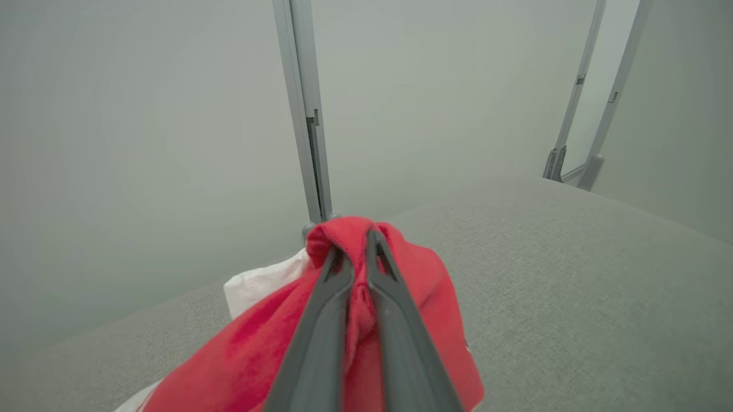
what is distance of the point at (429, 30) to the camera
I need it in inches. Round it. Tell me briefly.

25 inches, roughly.

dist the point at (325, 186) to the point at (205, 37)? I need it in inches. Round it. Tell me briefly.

14 inches or so.

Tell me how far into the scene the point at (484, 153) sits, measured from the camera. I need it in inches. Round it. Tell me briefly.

That's 36 inches.

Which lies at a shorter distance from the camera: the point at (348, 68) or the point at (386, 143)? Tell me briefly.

The point at (348, 68), by the look of it.

